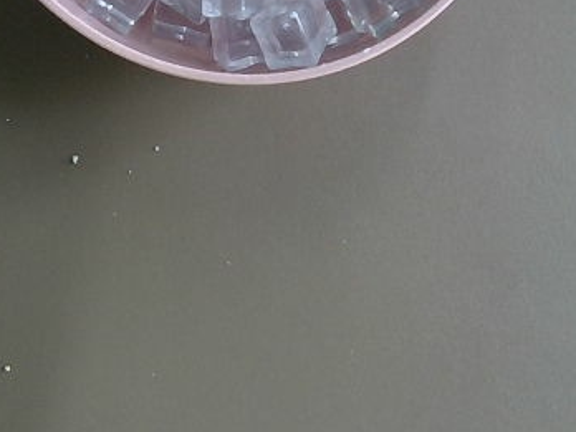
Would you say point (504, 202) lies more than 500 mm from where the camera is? No
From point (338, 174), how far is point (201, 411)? Around 126 mm.
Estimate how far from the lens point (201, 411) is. It's about 352 mm away.
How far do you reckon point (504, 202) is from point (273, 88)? roughly 120 mm
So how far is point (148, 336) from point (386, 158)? They're about 137 mm apart.
